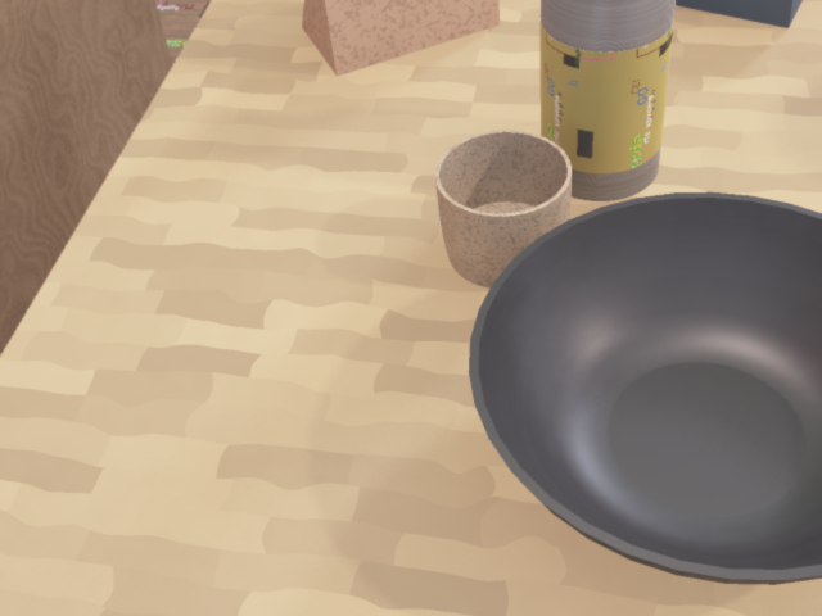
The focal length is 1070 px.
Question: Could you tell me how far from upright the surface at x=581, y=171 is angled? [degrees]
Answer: 1

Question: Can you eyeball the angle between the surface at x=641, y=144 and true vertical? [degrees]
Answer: 0

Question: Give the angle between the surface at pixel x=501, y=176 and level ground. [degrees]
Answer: 87

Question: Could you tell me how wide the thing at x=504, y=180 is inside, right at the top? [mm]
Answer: 48

